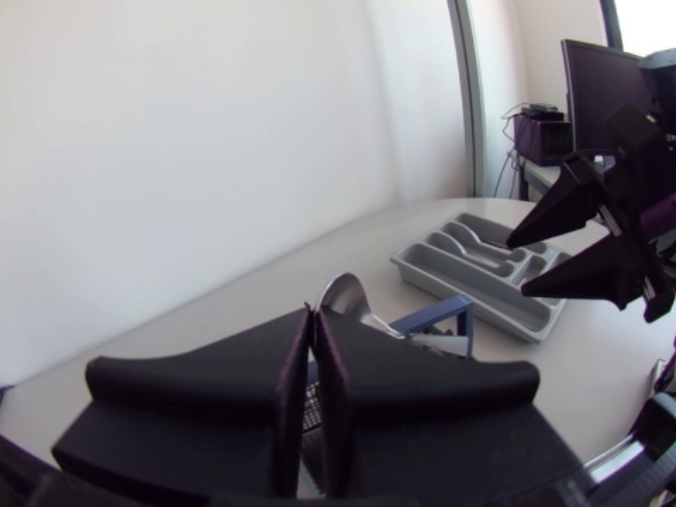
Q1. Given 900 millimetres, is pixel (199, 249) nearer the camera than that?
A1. Yes.

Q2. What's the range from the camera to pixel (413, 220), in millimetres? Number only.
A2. 932

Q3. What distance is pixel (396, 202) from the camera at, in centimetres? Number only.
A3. 111.5

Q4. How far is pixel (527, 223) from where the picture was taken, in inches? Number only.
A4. 8.4

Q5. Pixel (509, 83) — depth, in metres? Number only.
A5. 1.466

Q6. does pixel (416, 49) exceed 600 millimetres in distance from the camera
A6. Yes.

